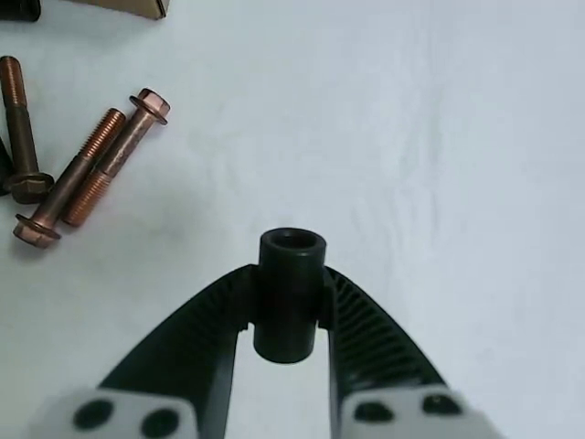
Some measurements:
Grasp planning: width of the black sleeve? I need it in m. Number only.

0.022

From end to end, how long is the black sleeve? I need it in m. Number only.

0.043

